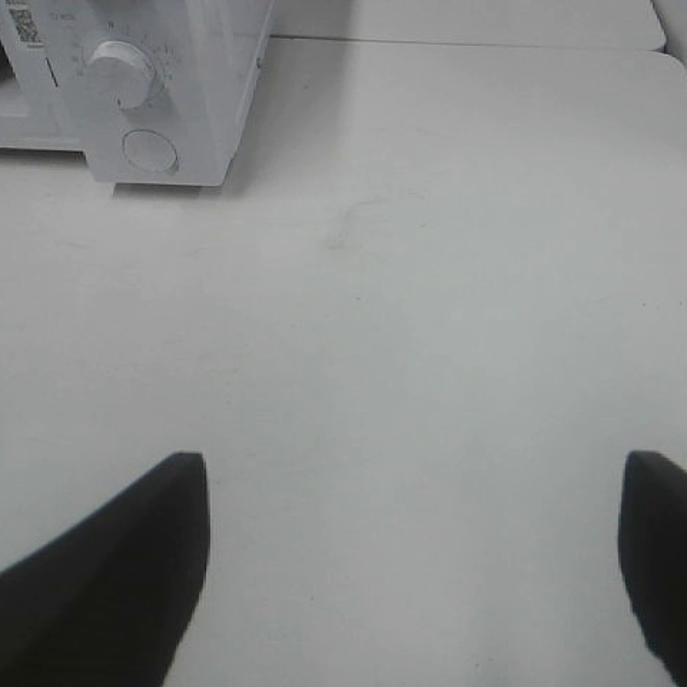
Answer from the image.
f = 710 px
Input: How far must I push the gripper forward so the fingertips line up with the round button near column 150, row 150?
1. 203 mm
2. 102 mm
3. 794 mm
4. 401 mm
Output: 4.
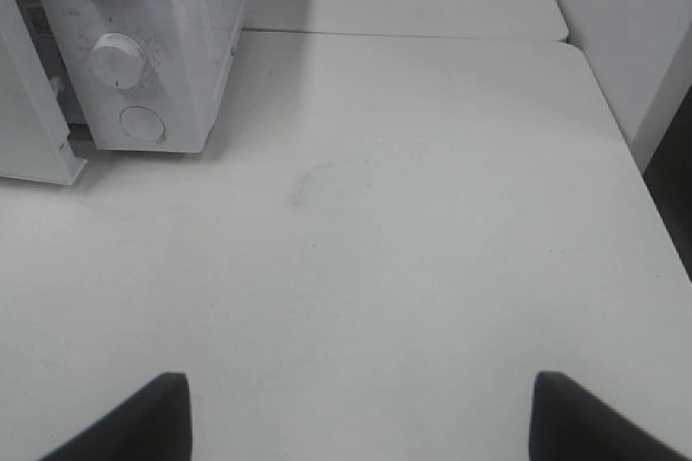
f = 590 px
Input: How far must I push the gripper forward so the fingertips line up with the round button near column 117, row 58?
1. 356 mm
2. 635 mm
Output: 1.
